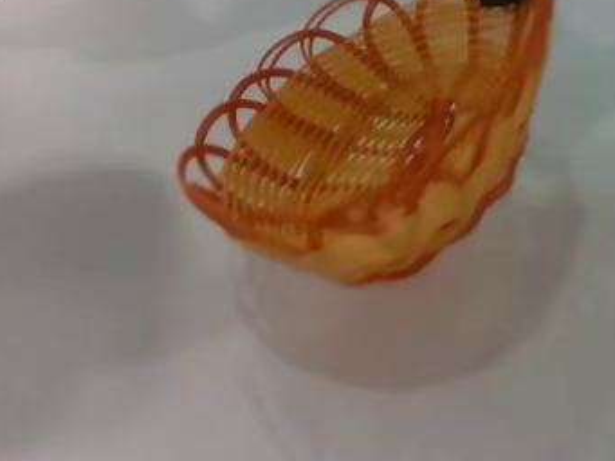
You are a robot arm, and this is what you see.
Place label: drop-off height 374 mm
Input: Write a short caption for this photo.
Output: Tilted orange basket above a pale surface
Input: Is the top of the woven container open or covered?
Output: Open
Input: So how far away from us is the basket located at (379, 139) in this picture in inches? Just the number.
Output: 17.4
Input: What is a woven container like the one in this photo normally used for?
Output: It is normally used for holding or serving things such as bread, fruit or small items.
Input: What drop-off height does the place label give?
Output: The label gives a drop-off height of 374 mm.
Input: From this vantage point, how far off is pixel (552, 272) in inches? Just the number.
Output: 16.4
